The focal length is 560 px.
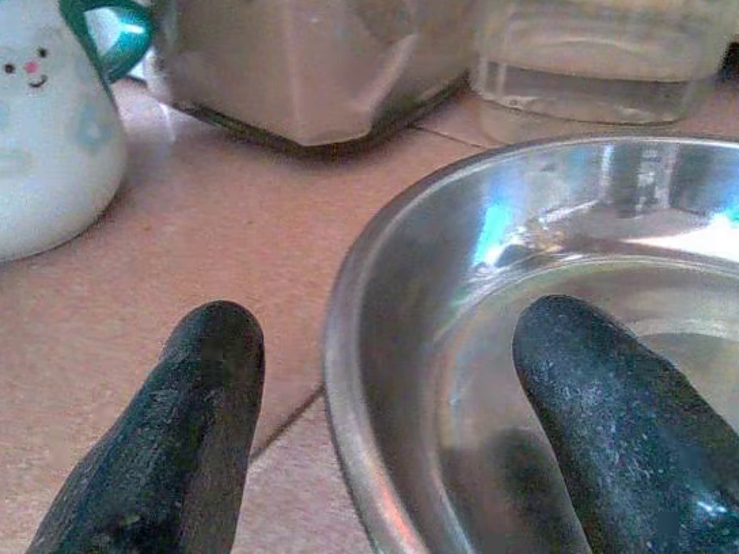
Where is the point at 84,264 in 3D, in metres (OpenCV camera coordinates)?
(-0.091, -0.004, 0.172)

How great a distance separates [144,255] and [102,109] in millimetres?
47

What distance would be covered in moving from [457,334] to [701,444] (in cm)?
8.0

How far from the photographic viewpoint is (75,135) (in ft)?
0.530

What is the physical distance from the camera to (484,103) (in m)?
0.216

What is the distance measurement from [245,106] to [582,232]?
0.401ft

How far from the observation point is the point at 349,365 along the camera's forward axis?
0.319 ft

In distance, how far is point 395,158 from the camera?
0.699ft

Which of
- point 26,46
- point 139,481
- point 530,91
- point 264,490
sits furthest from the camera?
point 530,91

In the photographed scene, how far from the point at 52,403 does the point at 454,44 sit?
0.176m

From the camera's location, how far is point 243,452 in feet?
0.293

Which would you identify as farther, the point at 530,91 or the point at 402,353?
the point at 530,91

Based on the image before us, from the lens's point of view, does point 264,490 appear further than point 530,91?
No

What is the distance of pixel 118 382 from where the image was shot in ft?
0.452

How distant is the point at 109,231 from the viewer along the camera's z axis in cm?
18.4

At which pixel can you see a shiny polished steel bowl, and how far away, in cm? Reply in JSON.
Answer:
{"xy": [482, 390], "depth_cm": 12.9}

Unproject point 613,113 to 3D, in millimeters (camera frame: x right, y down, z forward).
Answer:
(87, -59, 200)

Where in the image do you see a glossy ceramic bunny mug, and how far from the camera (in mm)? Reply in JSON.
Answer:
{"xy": [2, 117], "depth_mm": 143}

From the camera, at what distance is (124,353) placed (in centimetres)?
14.5
